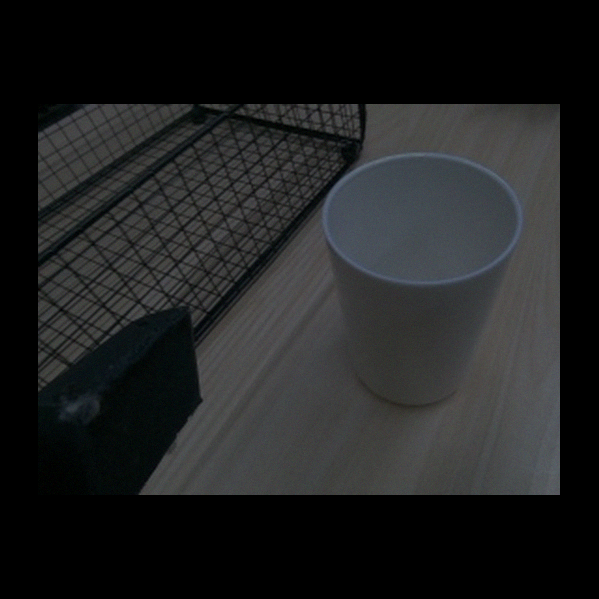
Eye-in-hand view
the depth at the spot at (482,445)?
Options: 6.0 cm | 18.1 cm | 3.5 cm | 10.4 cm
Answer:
18.1 cm
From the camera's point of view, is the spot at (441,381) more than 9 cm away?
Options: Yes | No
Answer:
Yes
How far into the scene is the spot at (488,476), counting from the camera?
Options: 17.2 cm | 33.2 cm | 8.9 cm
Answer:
17.2 cm
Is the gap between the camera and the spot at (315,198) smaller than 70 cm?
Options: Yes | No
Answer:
Yes
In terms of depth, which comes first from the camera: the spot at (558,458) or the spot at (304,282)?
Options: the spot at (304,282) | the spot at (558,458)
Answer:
the spot at (558,458)
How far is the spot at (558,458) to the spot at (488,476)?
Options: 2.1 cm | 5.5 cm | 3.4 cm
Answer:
3.4 cm
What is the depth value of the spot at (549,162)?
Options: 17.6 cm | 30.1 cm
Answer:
30.1 cm
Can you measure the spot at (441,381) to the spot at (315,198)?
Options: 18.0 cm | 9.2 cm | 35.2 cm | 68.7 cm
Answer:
18.0 cm
